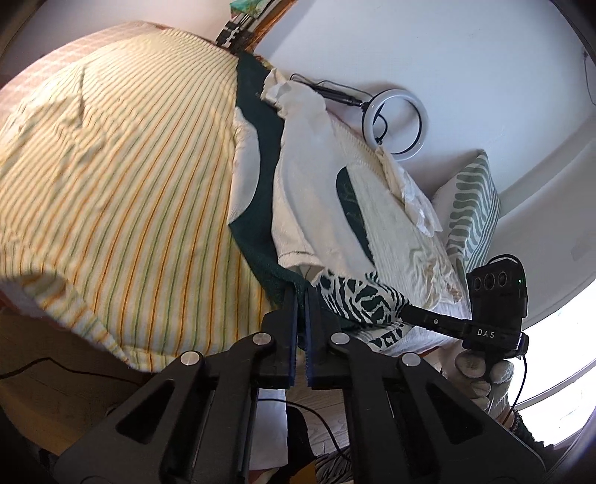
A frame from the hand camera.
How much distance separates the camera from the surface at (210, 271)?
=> 146mm.
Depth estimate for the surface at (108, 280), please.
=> 97mm.
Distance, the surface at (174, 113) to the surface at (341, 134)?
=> 406mm.
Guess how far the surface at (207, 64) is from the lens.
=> 291mm.
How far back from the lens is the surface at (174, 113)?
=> 190mm.
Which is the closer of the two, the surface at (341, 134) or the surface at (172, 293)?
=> The surface at (172, 293).
